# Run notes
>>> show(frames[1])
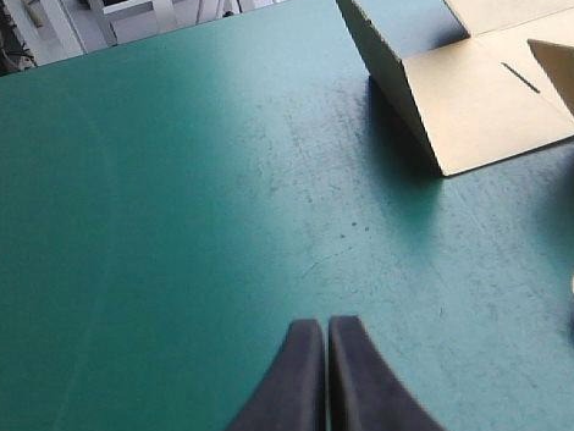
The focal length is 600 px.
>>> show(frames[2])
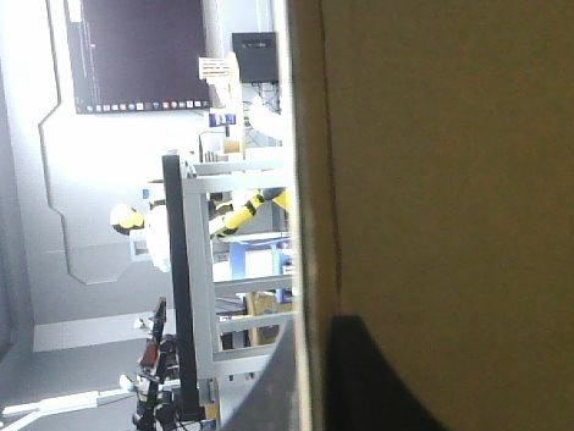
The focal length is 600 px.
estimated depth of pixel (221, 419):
1759 mm.
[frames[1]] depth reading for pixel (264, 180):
465 mm.
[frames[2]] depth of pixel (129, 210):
3265 mm.
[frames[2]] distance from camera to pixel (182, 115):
4540 mm.
